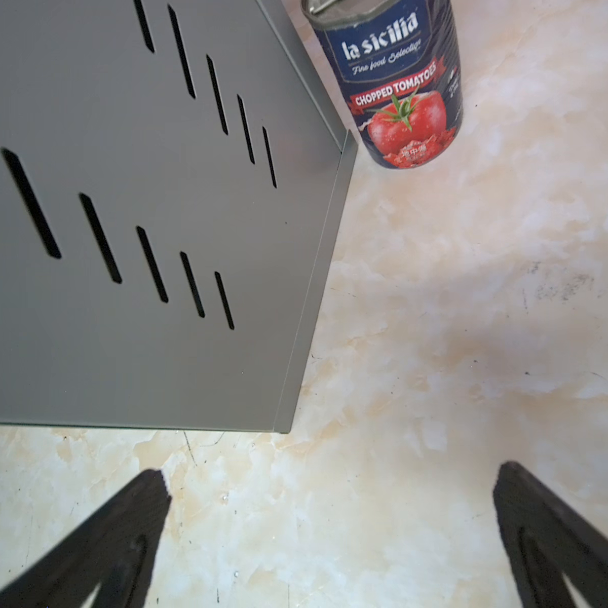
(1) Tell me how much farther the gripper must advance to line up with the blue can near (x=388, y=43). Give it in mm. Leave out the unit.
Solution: 141
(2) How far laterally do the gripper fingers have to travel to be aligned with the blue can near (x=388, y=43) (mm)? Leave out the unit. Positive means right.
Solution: +32
